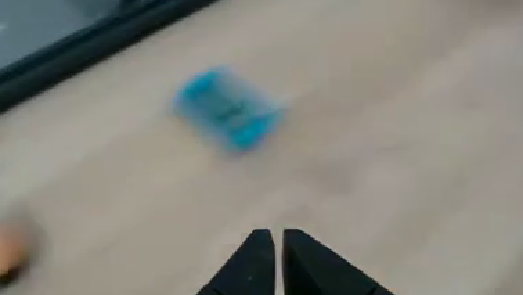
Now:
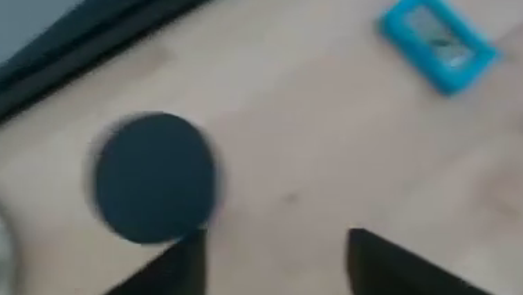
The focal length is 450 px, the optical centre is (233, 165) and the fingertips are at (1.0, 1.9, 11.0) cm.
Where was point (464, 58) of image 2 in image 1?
[254, 123]
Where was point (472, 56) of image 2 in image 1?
[262, 120]
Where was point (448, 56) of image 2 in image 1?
[241, 122]
